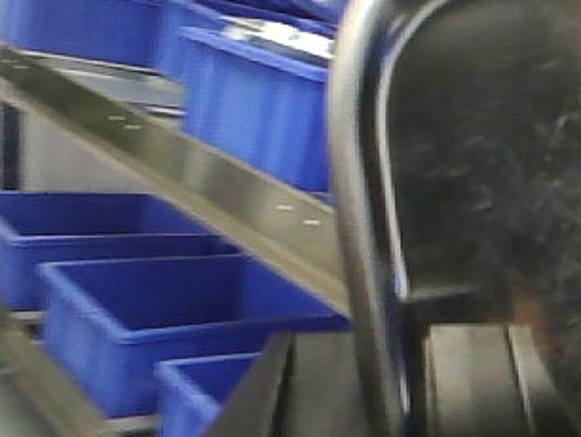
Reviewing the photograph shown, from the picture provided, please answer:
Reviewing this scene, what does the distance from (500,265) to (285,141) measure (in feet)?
3.342

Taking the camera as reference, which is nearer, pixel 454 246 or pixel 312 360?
pixel 312 360

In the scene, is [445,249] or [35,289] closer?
[445,249]

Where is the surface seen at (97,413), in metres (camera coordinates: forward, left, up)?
(1.631, 0.312, -0.315)

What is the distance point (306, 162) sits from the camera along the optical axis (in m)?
1.117

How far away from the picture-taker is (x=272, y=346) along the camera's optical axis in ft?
0.377

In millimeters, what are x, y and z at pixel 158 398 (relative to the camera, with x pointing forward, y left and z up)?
(1623, 214, -292)

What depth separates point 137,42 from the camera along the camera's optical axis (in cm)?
175.5

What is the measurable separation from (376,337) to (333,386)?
0.037 feet

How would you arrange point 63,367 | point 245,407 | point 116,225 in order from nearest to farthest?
point 245,407
point 63,367
point 116,225

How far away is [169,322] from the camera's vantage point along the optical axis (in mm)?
1907

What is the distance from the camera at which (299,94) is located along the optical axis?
44.53 inches

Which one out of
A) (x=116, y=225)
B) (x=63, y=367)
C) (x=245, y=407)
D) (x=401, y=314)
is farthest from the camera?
(x=116, y=225)

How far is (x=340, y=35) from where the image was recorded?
12.1cm

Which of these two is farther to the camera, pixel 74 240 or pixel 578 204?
pixel 74 240

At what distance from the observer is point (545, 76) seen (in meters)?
0.134

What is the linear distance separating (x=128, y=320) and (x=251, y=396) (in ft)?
5.885

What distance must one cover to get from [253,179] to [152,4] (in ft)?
2.349

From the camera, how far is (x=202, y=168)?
1.243 m

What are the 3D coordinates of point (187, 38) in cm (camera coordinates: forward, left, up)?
(125.8, 13.8, 24.0)

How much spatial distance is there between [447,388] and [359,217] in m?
0.028

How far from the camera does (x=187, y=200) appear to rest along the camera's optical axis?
4.144 ft
